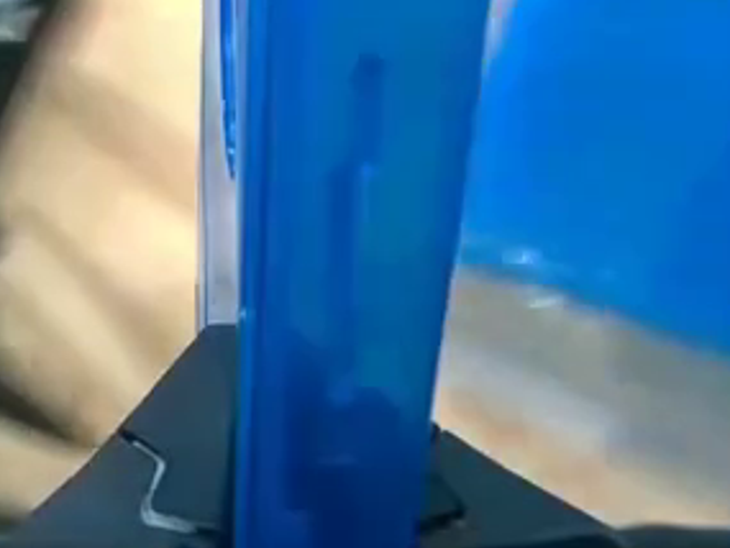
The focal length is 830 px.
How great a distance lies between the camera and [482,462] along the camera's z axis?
0.244 feet

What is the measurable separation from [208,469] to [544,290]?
24.3 cm

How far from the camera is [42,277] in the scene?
1.508 ft

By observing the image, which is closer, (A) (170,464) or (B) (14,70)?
(A) (170,464)

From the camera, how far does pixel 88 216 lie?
1.464 feet

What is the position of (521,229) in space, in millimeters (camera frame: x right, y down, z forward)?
(50, -15, 296)

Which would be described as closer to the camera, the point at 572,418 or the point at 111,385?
the point at 572,418

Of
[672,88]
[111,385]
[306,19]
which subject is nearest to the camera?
[306,19]

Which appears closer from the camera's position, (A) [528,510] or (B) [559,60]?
(A) [528,510]

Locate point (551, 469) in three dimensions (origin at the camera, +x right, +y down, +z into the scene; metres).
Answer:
(0.058, 0.063, 0.291)

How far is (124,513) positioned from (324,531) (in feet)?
0.048

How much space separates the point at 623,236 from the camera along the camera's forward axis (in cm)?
27.8

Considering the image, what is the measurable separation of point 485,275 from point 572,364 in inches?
1.70

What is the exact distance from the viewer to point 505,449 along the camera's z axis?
0.300 m

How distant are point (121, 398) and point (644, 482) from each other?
9.48 inches

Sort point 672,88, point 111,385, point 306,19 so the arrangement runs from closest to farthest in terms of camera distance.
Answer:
1. point 306,19
2. point 672,88
3. point 111,385

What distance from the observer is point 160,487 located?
0.064 meters

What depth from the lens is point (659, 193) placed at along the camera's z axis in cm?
27.2

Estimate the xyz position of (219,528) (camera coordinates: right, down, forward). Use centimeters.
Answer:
(-1.1, 1.8, 6.0)

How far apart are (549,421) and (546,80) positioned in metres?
0.112

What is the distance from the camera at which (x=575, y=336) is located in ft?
0.967

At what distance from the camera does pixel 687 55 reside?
0.270m

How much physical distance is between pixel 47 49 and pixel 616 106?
36.6cm
